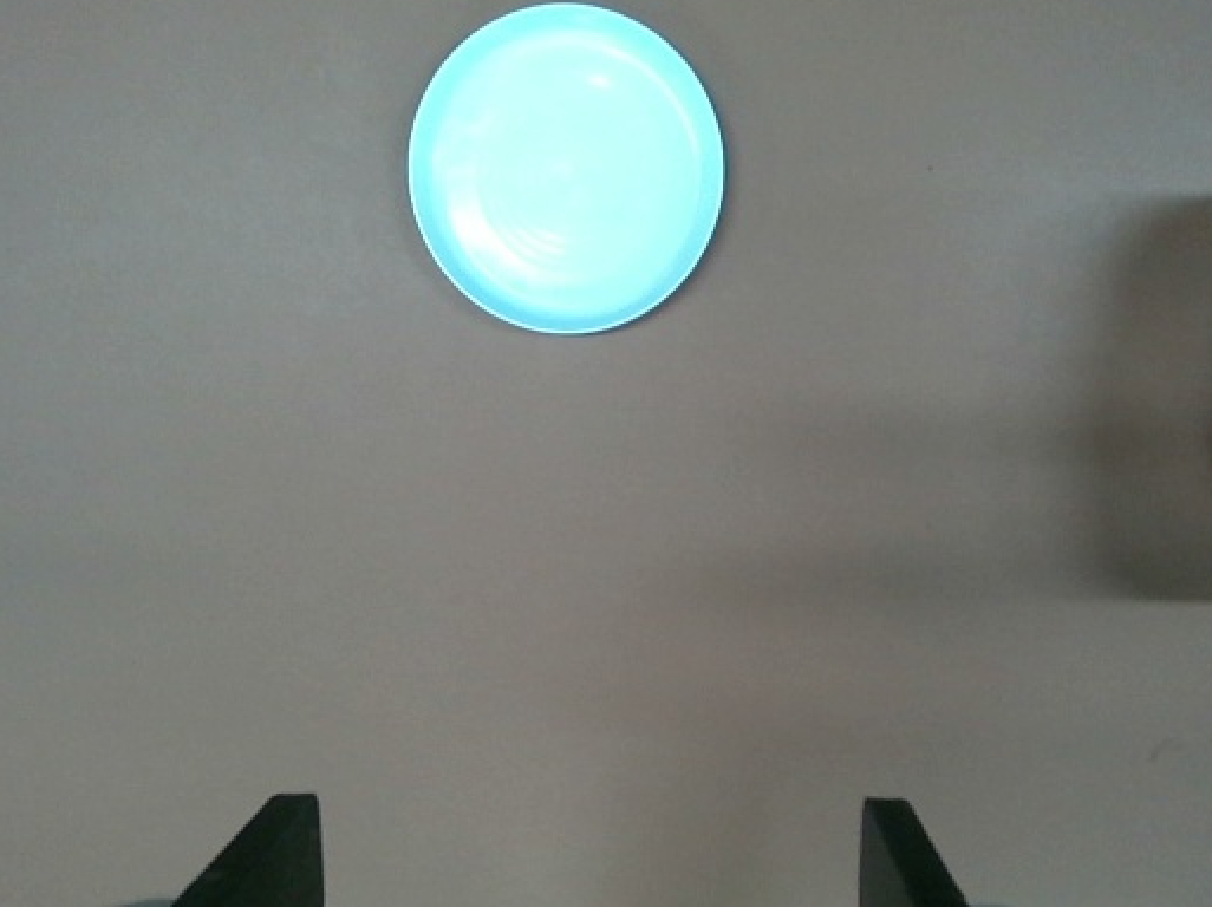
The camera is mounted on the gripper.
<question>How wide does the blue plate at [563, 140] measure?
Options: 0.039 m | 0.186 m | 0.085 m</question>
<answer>0.186 m</answer>
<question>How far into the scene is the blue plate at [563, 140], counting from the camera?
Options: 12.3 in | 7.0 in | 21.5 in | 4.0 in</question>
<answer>21.5 in</answer>
